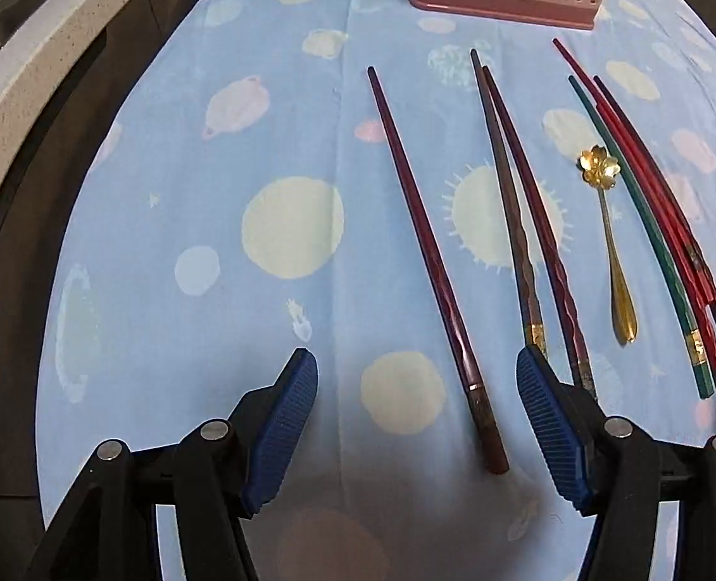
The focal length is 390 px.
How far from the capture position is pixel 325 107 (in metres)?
0.210

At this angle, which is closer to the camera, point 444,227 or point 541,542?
point 541,542

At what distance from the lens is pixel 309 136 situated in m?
0.202

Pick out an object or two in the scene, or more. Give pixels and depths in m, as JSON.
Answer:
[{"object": "single dark red chopstick", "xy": [432, 255], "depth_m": 0.175}, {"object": "green chopstick", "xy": [660, 246], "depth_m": 0.172}, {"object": "blue patterned tablecloth", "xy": [223, 142], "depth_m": 0.203}, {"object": "small gold spoon", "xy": [606, 231], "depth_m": 0.180}]

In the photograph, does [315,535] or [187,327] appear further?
[187,327]

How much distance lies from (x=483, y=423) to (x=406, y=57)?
0.747 feet

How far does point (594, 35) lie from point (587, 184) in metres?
0.205

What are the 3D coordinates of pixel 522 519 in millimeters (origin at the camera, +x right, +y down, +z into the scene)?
(64, 99, 133)

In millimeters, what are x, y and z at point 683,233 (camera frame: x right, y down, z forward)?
(195, -30, 173)

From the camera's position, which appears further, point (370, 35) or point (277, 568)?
point (370, 35)

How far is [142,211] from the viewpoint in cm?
18.9

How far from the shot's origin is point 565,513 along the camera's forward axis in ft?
0.431

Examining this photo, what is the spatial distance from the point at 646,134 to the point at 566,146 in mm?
83

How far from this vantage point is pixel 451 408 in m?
0.152

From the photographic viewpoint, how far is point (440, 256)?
0.574 ft

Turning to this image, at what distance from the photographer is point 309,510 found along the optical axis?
0.139 meters

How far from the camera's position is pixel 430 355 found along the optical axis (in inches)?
6.32

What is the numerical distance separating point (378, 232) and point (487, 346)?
7.2cm
